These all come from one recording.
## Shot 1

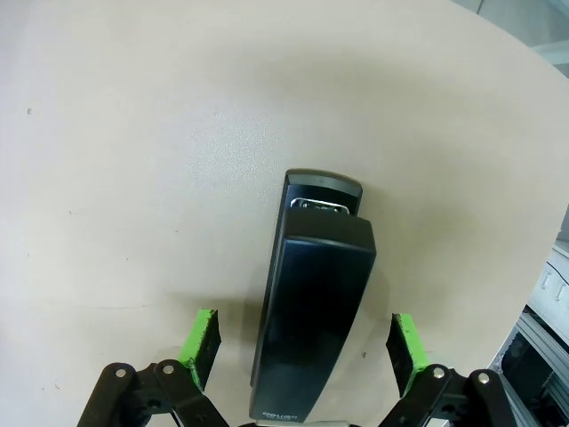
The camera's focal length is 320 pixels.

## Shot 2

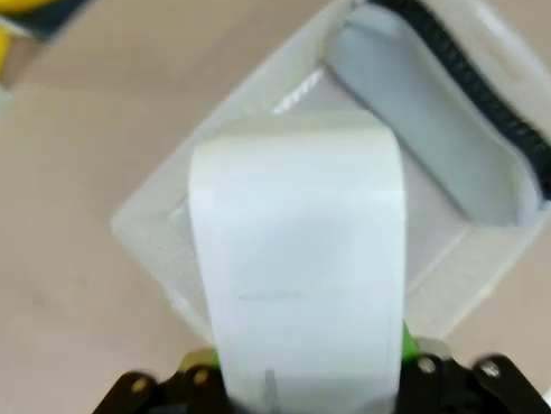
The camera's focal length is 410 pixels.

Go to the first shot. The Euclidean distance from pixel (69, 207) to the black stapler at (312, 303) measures 13 cm.
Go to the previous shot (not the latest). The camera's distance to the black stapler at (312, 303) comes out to 10 cm.
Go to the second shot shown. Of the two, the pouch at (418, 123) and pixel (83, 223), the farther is pixel (83, 223).
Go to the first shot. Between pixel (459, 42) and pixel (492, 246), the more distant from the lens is pixel (492, 246).
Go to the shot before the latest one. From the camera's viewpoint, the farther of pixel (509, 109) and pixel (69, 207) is pixel (69, 207).
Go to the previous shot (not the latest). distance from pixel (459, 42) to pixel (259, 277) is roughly 14 cm
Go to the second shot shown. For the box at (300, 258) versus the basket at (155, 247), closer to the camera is the box.
